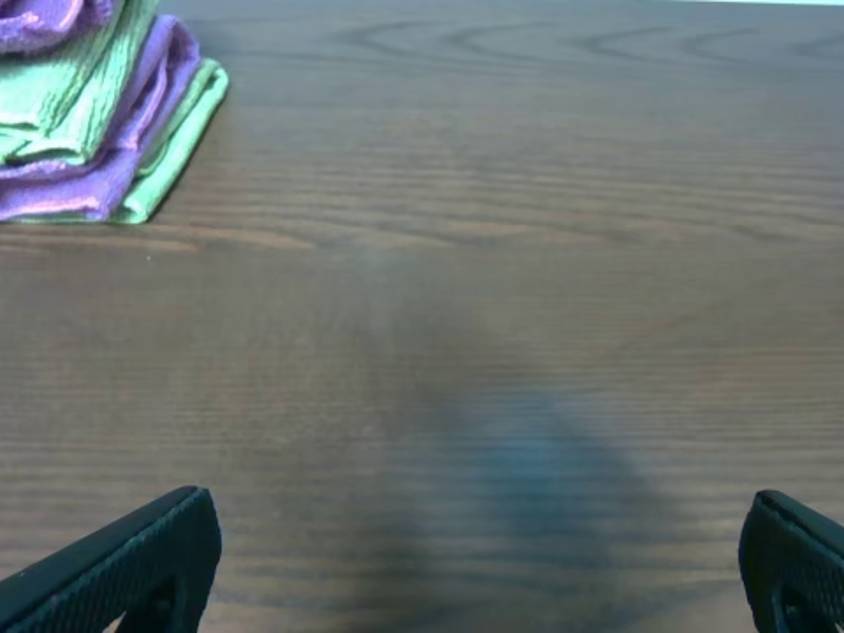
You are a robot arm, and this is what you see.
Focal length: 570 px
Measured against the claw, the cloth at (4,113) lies left.
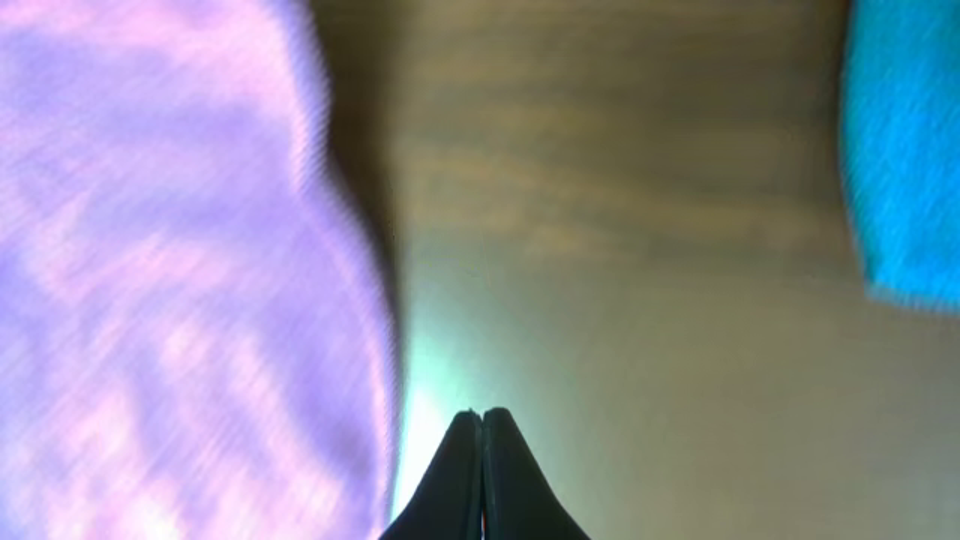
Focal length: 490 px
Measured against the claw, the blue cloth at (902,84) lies right.
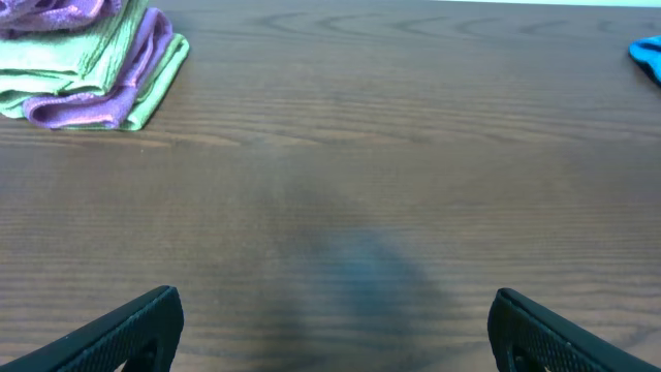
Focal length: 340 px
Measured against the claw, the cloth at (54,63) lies left.
